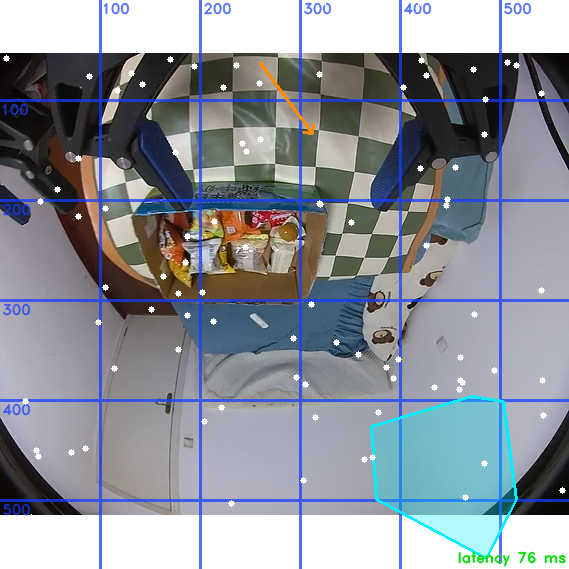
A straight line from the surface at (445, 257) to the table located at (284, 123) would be 97 cm long.
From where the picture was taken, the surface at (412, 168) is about 7 cm away.
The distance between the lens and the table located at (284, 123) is 32 cm.
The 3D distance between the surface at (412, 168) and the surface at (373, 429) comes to 178 cm.
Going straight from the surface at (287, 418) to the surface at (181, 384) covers 90 cm.
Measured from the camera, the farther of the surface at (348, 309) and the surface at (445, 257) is the surface at (348, 309).
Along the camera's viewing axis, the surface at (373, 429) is 124 cm out.
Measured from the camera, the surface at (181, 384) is 151 cm away.
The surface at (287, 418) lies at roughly 136 cm from the camera.
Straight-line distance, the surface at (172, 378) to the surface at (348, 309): 152 cm.
